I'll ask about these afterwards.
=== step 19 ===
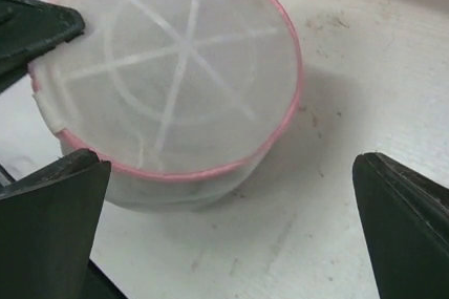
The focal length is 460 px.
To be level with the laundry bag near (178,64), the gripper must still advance 10.7 cm.
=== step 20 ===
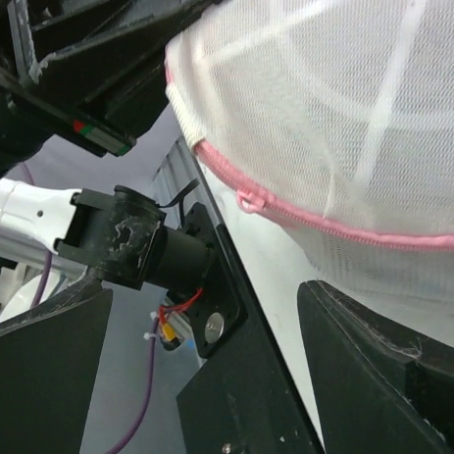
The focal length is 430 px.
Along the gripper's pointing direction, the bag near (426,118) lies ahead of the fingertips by 1.6 cm.
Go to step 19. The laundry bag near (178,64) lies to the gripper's left.
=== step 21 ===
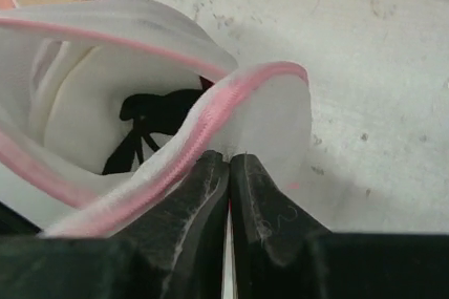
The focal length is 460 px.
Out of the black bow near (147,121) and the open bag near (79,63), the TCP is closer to the open bag.
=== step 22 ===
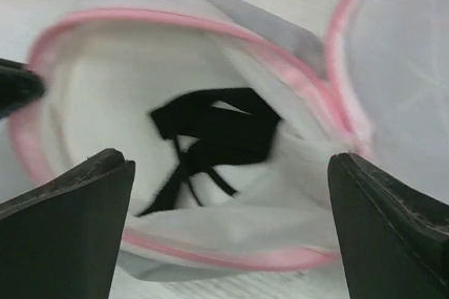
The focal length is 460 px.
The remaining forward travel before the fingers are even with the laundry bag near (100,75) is 9.0 cm.
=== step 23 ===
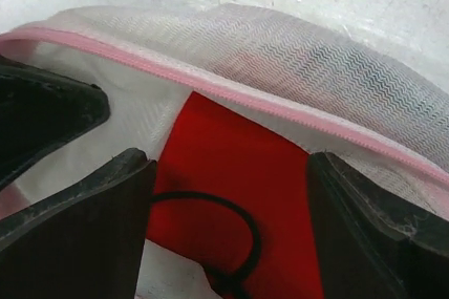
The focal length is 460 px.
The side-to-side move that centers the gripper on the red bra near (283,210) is 2.1 cm to the right.
